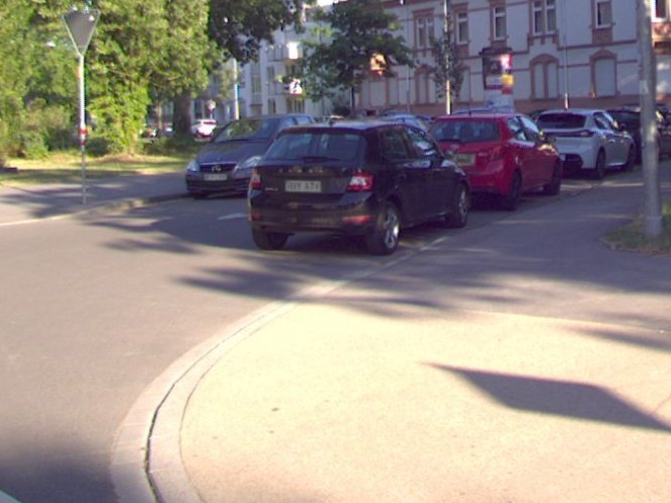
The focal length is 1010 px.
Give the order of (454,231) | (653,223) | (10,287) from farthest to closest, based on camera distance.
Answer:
(454,231) > (653,223) > (10,287)

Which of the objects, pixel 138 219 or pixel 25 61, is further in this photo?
pixel 25 61

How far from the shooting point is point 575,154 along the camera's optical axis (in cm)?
1998

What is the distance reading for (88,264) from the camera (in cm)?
1091

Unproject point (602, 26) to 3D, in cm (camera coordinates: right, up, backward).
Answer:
(1491, 1211, -5415)

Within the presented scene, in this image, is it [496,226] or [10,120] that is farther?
[10,120]

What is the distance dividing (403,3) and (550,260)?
62296 mm

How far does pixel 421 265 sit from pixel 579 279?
82.3 inches

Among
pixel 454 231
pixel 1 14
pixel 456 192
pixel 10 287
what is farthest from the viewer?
pixel 1 14

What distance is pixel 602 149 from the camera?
20.5 m

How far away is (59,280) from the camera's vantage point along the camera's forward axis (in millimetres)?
9839

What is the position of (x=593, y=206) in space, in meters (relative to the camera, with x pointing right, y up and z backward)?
(3.54, 0.57, -13.54)

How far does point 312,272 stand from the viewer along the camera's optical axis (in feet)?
32.5

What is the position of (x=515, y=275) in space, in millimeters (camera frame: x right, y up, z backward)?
(1519, -206, -8452)

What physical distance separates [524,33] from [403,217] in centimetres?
5032

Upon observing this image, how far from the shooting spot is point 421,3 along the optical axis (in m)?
67.5

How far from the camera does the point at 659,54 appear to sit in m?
51.8

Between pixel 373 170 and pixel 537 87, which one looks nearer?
pixel 373 170

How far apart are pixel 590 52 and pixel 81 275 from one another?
49083 millimetres

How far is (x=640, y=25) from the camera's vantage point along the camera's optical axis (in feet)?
170

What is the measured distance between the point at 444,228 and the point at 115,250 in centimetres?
415

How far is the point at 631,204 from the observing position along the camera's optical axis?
13.3m

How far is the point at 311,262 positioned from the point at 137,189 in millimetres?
11422
